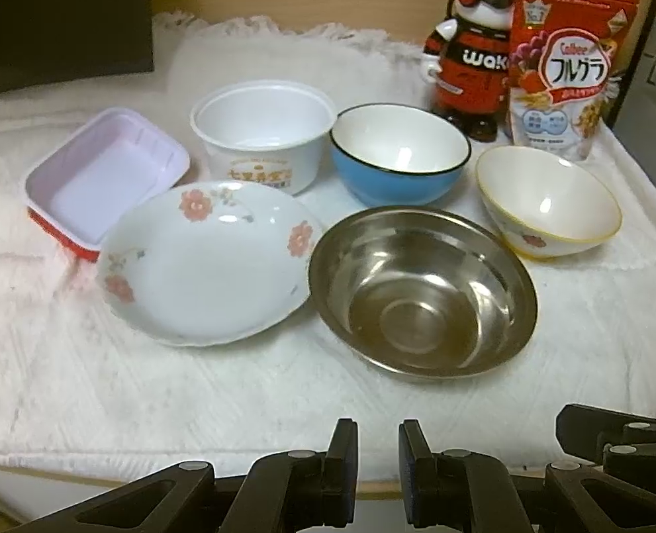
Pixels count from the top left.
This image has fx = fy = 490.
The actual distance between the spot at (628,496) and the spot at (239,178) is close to 44.3 centimetres.
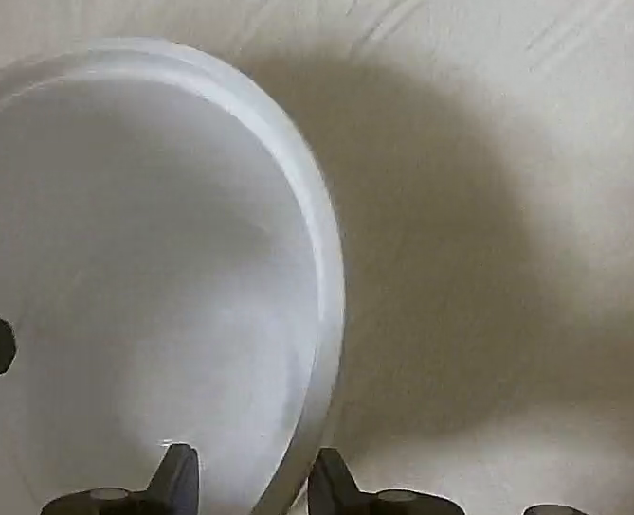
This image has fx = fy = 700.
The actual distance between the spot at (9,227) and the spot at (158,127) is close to 5.0 centimetres.
